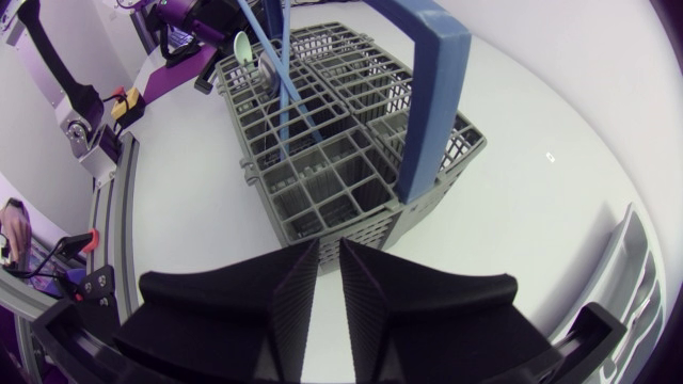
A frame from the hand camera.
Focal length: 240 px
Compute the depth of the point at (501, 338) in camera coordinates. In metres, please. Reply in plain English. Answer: The distance between the lens and the point at (501, 338) is 0.031 m.
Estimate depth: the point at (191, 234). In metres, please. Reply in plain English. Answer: The point at (191, 234) is at a depth of 0.252 m.
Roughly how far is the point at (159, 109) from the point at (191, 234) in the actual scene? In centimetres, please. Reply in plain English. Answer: Straight-line distance, the point at (159, 109) to the point at (191, 234): 35.6 cm.
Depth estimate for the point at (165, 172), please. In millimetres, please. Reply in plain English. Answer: The camera sees the point at (165, 172) at a depth of 314 mm.
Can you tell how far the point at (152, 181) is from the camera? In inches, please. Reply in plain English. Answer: Relative to the camera, the point at (152, 181) sits at a depth of 12.1 in.
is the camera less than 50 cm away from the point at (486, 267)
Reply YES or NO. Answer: YES
